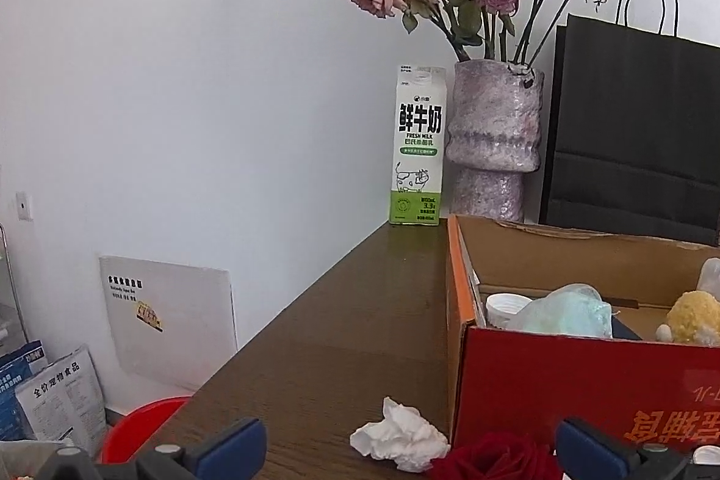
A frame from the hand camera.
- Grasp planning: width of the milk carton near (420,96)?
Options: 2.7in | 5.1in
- 2.7in
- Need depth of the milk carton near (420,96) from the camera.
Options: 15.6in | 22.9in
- 22.9in
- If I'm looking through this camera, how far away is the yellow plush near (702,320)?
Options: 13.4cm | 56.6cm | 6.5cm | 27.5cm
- 27.5cm
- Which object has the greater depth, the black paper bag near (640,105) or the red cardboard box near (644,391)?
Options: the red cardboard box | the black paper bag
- the black paper bag
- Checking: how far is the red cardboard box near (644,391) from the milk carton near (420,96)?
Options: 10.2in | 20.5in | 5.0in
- 20.5in
